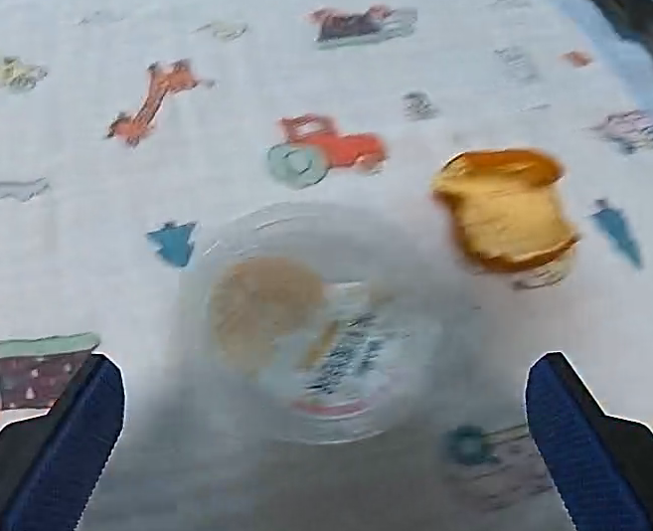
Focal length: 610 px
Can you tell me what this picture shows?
A gripper with two dark blue fingers is over a white cloth printed with little pictures, with a clear round plastic item in the middle and a piece that looks like bread to the right.
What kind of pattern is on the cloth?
It has scattered colourful pictures on a white background, including a red tractor with a green wheel.
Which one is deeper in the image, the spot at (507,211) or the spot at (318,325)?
spot at (507,211)
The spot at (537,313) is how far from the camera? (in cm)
20.1
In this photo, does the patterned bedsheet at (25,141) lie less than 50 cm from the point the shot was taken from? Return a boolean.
True
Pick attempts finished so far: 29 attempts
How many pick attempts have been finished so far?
29 attempts
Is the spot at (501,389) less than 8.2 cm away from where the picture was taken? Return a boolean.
False
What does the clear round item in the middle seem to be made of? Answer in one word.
Plastic
